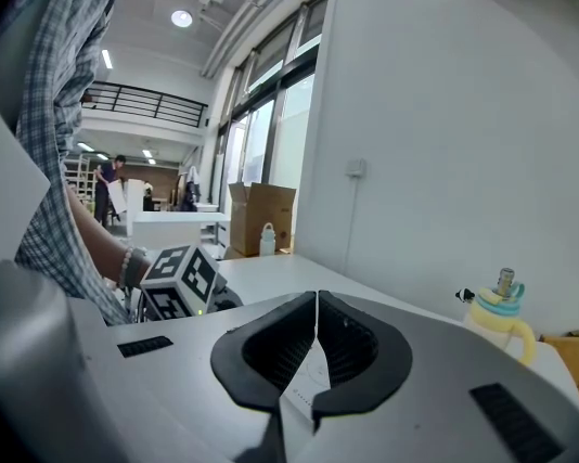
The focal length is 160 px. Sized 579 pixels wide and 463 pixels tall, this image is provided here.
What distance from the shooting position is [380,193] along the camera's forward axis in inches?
24.29

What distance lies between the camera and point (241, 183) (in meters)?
0.898

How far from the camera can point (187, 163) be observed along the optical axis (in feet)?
17.633

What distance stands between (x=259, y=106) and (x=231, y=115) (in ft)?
3.364

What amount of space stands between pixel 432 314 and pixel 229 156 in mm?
3442

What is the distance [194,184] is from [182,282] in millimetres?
3877

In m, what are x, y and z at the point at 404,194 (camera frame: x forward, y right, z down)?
(0.535, 0.451, -0.138)

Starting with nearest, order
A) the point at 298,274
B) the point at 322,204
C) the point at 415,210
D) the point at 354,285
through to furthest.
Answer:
the point at 415,210 → the point at 354,285 → the point at 298,274 → the point at 322,204

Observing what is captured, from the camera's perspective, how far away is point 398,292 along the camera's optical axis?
1.883ft

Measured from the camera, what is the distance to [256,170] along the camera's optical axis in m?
2.047

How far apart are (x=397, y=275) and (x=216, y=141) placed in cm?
443.2

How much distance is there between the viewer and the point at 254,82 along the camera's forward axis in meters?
2.432

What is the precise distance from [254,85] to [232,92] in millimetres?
1358

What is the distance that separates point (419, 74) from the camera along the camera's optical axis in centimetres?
37.5

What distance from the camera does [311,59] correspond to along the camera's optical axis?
1.107 meters

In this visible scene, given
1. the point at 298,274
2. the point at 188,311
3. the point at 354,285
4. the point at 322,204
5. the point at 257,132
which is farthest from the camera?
the point at 257,132

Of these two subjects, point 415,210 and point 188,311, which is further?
point 415,210

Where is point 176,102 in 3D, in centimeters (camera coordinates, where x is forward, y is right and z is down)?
(345.4, -341.4, -352.3)

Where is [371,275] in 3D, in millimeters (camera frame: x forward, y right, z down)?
(672, 360, 207)

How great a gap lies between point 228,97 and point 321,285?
483.6 cm

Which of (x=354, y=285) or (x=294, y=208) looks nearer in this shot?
(x=354, y=285)

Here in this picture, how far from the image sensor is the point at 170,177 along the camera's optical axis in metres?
5.386
